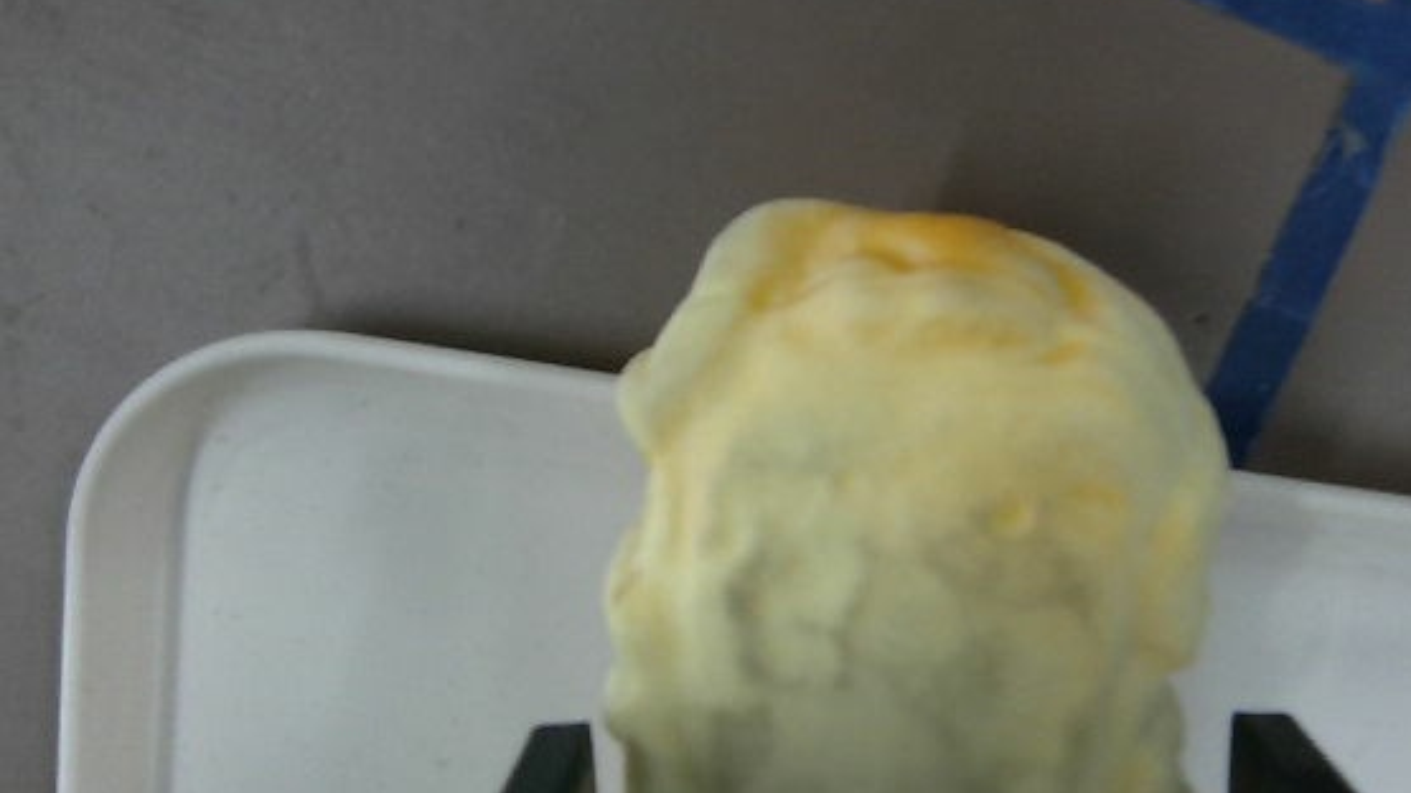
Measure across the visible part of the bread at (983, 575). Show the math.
Real span ≈ 6.6 cm
Edges: (611, 567), (1209, 580)
Apparent span = √((1209 − 611)² + (580 − 567)²) = 598 px
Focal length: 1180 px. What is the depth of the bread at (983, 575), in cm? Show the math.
Distance from the camera = focal length × real span ÷ apparent span = 1180 × 6.6 ÷ 598 = 13.0 cm
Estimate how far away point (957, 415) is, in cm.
12.0
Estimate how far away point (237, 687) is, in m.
0.18
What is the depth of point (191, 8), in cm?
16.4
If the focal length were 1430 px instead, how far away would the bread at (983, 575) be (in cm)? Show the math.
Distance from the camera = focal length × real span ÷ apparent span = 1430 × 6.6 ÷ 598 = 15.8 cm
